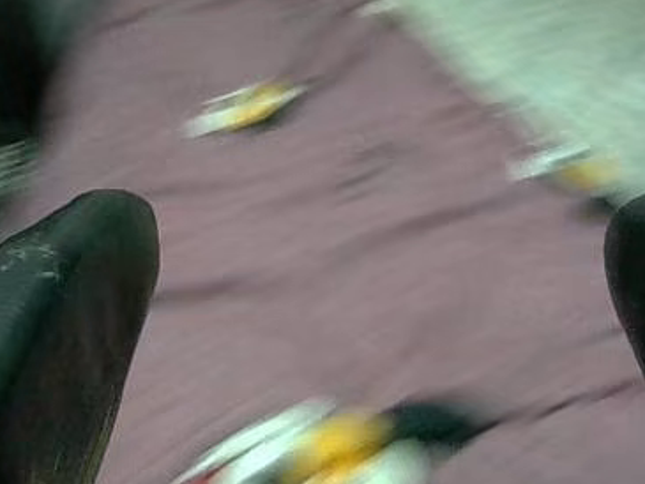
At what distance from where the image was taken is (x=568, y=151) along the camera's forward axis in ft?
1.752

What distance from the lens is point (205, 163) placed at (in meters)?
0.613

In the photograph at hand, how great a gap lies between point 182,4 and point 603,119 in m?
0.621

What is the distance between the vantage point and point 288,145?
612 millimetres

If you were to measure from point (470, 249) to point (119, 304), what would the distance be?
1.188ft

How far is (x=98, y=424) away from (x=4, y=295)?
23 mm

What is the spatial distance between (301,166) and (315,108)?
0.407ft

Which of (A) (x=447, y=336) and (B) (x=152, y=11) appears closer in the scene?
(A) (x=447, y=336)

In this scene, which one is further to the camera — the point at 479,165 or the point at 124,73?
the point at 124,73

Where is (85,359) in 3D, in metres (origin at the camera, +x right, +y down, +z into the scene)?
(-0.025, 0.012, 0.078)

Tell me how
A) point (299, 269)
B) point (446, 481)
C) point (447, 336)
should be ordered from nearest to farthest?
point (446, 481), point (447, 336), point (299, 269)

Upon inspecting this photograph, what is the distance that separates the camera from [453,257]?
42.9cm

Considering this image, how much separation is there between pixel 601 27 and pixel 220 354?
26.28 inches

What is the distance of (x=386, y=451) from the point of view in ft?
1.024

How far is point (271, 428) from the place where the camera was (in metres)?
0.333

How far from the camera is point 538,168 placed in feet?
1.674

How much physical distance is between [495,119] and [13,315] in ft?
1.871

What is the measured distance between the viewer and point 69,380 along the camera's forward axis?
74 millimetres

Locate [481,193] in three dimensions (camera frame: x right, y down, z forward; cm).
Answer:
(10.9, -3.4, 48.8)

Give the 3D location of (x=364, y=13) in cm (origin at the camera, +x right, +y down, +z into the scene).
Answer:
(5.5, -29.9, 91.2)

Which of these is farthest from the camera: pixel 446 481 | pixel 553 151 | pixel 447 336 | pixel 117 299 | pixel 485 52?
pixel 485 52

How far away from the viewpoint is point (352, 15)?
90.9 cm

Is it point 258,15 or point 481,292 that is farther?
point 258,15
